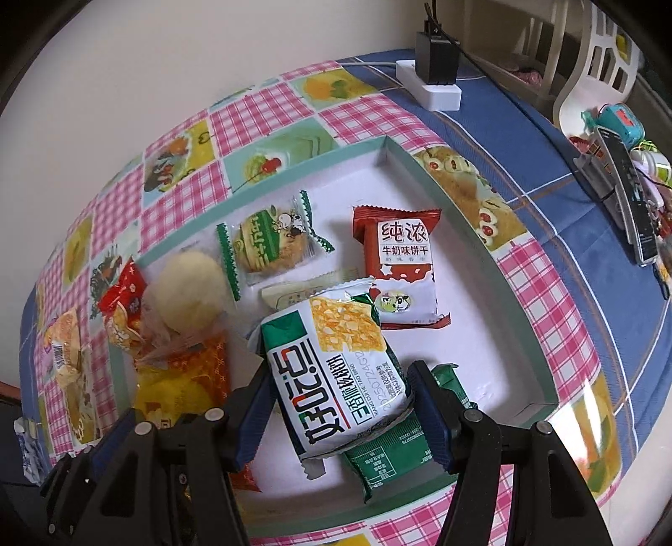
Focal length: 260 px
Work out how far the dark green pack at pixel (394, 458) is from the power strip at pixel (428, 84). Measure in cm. 34.9
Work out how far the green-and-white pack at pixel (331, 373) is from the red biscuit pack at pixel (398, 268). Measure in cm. 7.4
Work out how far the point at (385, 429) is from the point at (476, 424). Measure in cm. 3.9
